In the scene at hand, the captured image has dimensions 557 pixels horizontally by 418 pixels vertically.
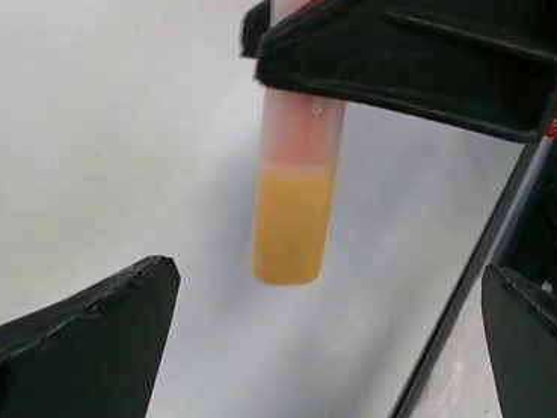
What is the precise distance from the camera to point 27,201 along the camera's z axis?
342 mm

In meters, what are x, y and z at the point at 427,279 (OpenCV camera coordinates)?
(0.106, 0.050, 0.412)

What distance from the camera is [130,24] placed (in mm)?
396

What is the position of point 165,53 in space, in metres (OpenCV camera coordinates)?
(-0.073, -0.102, 0.398)

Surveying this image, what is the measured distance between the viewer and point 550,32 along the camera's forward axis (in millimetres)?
152

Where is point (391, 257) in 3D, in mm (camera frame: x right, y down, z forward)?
(79, 34, 408)

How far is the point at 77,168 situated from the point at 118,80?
64 mm

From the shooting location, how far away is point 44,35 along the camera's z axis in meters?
0.375

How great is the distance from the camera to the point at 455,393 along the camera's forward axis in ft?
1.271

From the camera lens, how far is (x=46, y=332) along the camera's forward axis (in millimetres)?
100

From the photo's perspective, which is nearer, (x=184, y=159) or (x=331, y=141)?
(x=331, y=141)

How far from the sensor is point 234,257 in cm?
37.1

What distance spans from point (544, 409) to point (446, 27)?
9.8cm

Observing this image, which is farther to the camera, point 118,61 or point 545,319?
point 118,61

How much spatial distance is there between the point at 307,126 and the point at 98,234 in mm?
214

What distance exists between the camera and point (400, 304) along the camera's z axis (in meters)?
0.399

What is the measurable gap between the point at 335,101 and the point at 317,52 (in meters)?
0.020

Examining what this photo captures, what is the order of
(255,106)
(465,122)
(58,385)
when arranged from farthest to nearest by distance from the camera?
(255,106) → (465,122) → (58,385)

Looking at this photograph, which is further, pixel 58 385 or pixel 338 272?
pixel 338 272

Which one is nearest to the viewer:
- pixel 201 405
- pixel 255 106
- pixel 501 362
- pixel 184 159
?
pixel 501 362

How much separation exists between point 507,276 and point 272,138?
79 mm

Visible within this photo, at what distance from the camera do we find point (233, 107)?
402 mm
